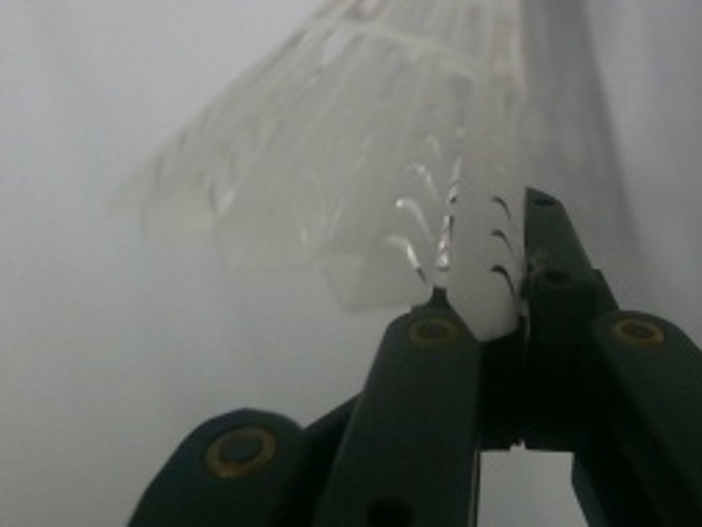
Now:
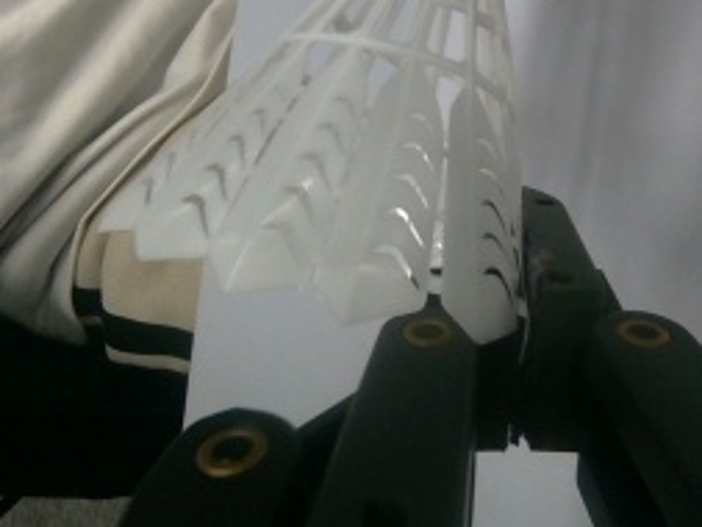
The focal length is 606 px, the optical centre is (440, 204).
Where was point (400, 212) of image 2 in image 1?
moved
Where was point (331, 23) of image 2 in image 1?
moved
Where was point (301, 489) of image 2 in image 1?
on the gripper
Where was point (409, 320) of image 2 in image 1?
on the gripper
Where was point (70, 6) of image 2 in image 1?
out of view
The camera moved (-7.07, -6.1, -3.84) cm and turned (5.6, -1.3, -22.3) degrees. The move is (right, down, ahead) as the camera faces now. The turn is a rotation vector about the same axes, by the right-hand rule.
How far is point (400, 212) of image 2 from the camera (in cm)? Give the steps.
Same point in image 1: it moved, so can't triangulate
Estimated depth: about 6.5 cm
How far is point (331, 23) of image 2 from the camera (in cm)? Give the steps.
Same point in image 1: it moved, so can't triangulate
Estimated depth: about 6.6 cm
